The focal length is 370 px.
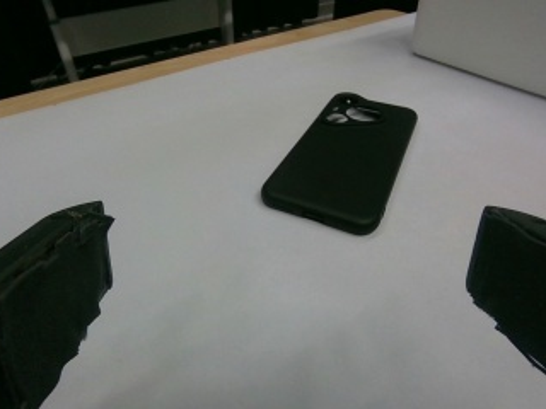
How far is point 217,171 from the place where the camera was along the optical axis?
27.1 cm

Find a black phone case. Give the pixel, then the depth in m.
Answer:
(340, 162), 0.264 m

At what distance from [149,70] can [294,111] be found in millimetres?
231

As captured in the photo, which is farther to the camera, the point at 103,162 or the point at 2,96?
the point at 2,96

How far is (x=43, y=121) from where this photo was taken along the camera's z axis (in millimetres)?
326

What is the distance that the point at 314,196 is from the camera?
23.6cm

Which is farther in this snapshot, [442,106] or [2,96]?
[2,96]

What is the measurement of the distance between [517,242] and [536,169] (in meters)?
0.247

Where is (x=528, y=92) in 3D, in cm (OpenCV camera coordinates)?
(25.1, -11.1, 37.7)

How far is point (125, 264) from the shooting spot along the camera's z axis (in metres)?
0.203

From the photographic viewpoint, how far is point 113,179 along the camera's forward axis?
26.2cm

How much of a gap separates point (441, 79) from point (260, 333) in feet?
1.146

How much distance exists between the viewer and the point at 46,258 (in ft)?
0.211

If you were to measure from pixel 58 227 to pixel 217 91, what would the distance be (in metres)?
0.327

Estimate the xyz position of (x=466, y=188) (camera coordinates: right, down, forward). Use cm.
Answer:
(13.3, -1.1, 26.1)

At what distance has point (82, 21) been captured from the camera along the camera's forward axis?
143.4 centimetres

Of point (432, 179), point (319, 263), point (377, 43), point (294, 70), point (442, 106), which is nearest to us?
point (319, 263)

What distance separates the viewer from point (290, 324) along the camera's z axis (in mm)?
179
